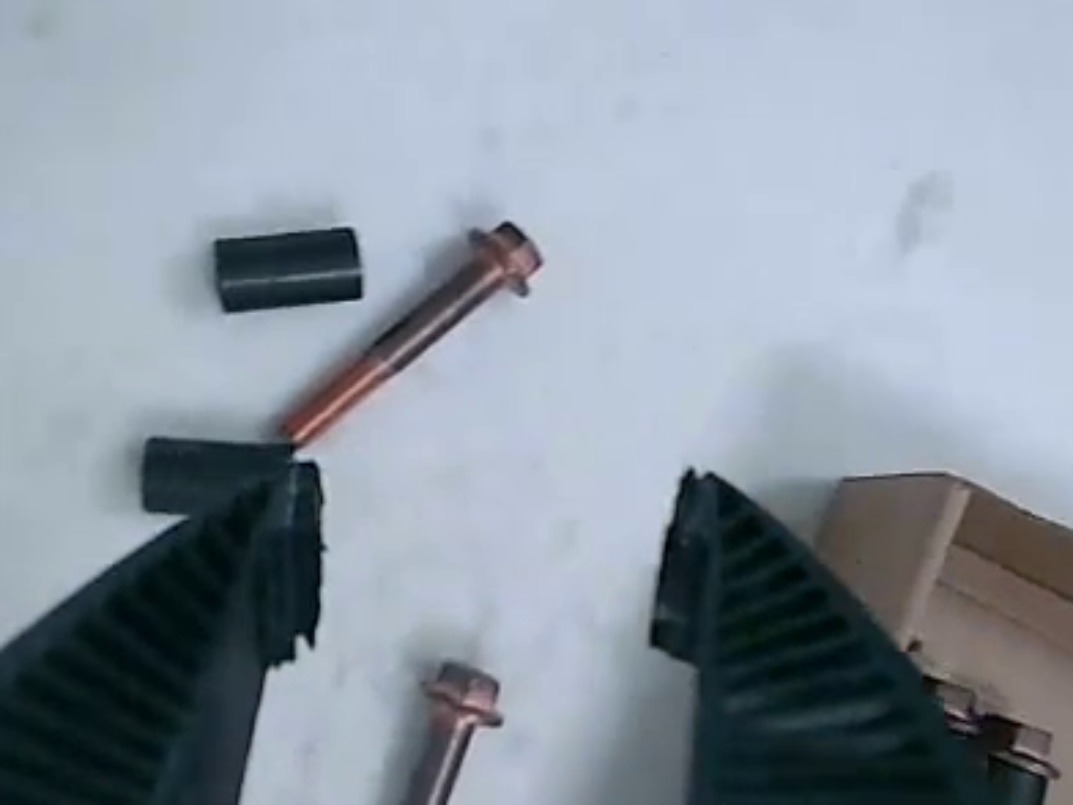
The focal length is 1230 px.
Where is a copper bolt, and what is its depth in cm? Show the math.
Position in the image: (505, 258)
Edges: (335, 423), (527, 235)
Apparent size = √((527 − 335)² + (423 − 235)²) = 269 px
Actual size ≈ 6.2 cm
Depth = focal length × actual size ÷ apparent size = 1230 × 6.2 ÷ 269 = 28.3 cm
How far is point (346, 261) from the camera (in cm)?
27.8
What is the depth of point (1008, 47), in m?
0.314
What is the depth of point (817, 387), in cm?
29.8
